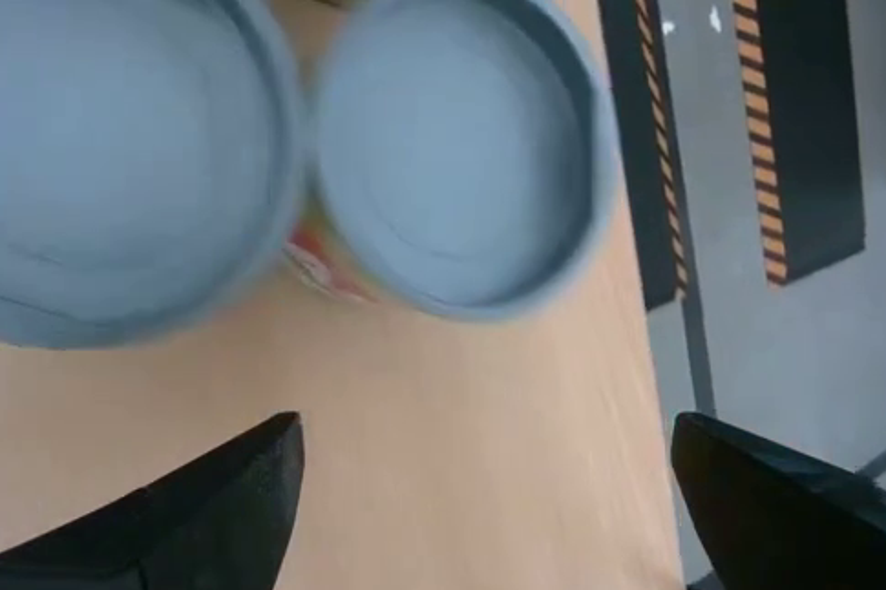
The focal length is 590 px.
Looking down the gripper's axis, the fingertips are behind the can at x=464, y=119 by 2.2cm.
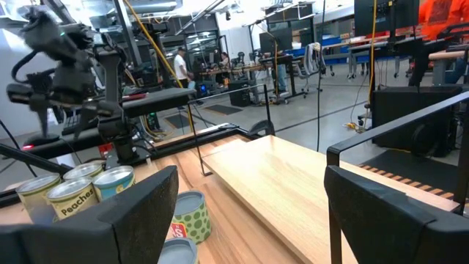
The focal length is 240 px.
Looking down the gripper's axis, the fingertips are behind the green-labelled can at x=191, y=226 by 17.8cm.
